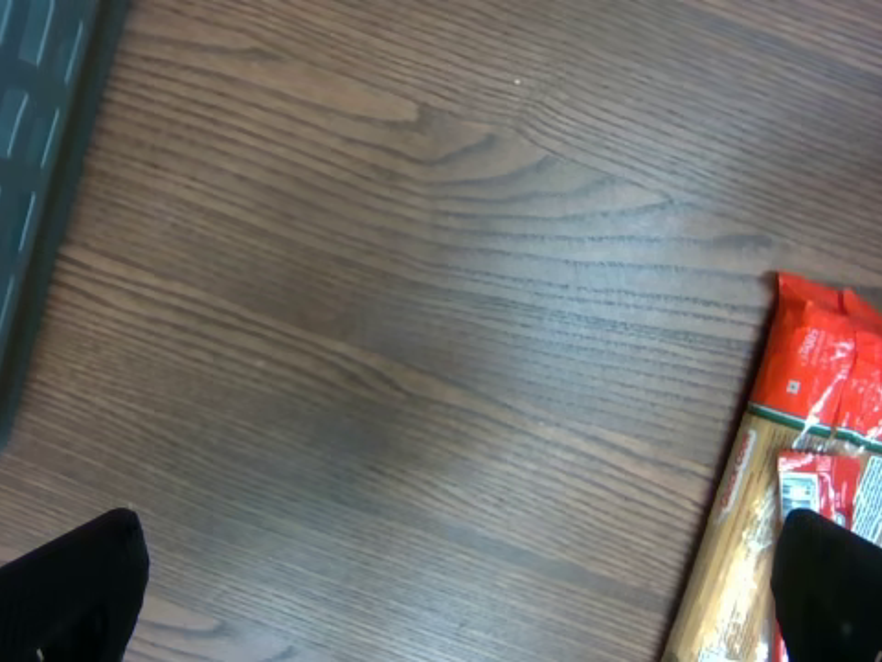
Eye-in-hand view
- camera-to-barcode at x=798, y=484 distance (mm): 269
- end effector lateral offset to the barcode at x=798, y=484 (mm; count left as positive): -158
